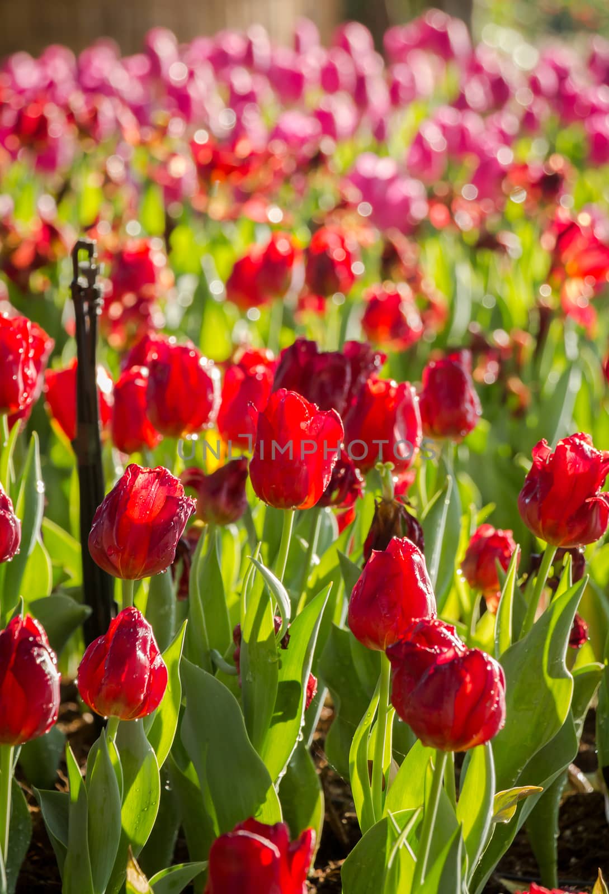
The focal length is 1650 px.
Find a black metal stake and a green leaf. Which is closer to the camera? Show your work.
Black metal stake: pixel (89, 432), depth ~ 110.5 cm
Green leaf: pixel (293, 688), depth ~ 96.1 cm
Comparison: 96.1 < 110.5
Closer: green leaf
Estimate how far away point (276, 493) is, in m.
0.907
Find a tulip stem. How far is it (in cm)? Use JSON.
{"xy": [381, 736], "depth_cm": 91.2}
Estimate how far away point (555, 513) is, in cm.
91.0
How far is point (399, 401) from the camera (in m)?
1.022
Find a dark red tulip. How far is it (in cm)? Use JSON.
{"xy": [446, 688], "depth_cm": 76.3}
